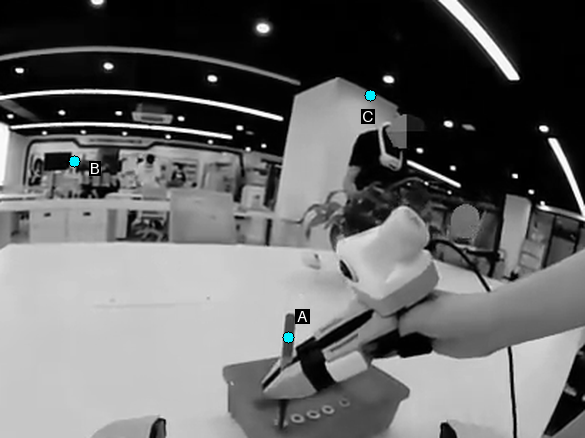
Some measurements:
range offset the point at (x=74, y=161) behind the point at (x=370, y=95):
889 millimetres.
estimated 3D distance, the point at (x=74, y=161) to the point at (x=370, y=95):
4792 millimetres.
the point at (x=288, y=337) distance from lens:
246 millimetres.
